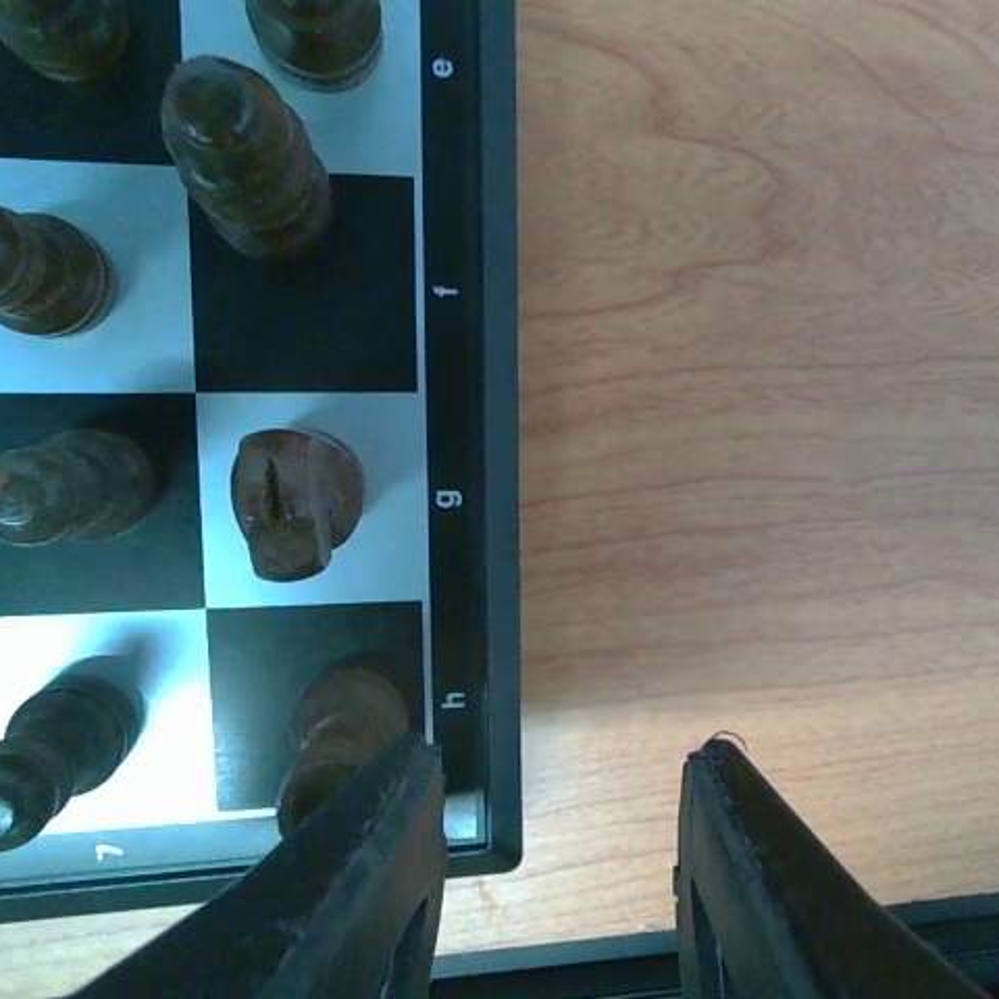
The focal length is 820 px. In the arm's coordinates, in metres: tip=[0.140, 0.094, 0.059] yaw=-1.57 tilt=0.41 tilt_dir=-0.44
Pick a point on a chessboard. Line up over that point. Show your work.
Chessboard: at (375, 342)
Where the gripper would land: (530, 688)
Error right in the picture: about -0.024 m
Error up in the picture: about 0.055 m
Picture right, in the arm's axes = (cos(yaw), sin(yaw)) = (cos(-1.57), sin(-1.57)) = (0.001, -1.000)
Picture up, in the arm's axes = (-sin(yaw), cos(yaw)) = (1.000, 0.001)
Move = error right * picture right + error up * picture up = -0.024 * (0.001, -1.000) + 0.055 * (1.000, 0.001) = (0.055, 0.024) m
New position = tip + move = (0.140, 0.094) + (0.055, 0.024) = (0.195, 0.118) m
Distance to move = sqrt(0.055^2 + 0.024^2) = 0.060 m
Already lined up (within 0.02 m)? 0.060 >= 0.02, so no
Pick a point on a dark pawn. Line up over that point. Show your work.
Dark pawn: at (28, 269)
Where the gripper would land: (530, 688)
Error right in the picture: about -0.062 m
Error up in the picture: about 0.060 m
Picture right, in the arm's axes = (cos(yaw), sin(yaw)) = (cos(-1.57), sin(-1.57)) = (0.001, -1.000)
Picture up, in the arm's axes = (-sin(yaw), cos(yaw)) = (1.000, 0.001)
Move = error right * picture right + error up * picture up = -0.062 * (0.001, -1.000) + 0.060 * (1.000, 0.001) = (0.060, 0.062) m
New position = tip + move = (0.140, 0.094) + (0.060, 0.062) = (0.200, 0.156) m
Distance to move = sqrt(0.060^2 + 0.062^2) = 0.086 m
Already lined up (within 0.02 m)? 0.086 >= 0.02, so no
